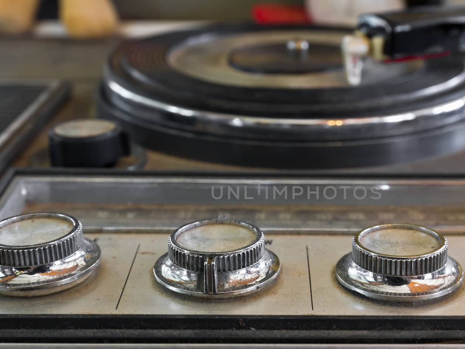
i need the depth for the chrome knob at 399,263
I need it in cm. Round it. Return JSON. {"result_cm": 35}
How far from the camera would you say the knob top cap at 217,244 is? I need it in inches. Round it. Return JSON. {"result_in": 14}
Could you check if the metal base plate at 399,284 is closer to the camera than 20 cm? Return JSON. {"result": false}
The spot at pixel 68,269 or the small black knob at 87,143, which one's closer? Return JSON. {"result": "spot at pixel 68,269"}
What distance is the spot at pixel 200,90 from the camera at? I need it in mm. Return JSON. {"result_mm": 471}
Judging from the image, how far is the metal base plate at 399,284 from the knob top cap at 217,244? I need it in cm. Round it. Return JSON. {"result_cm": 6}
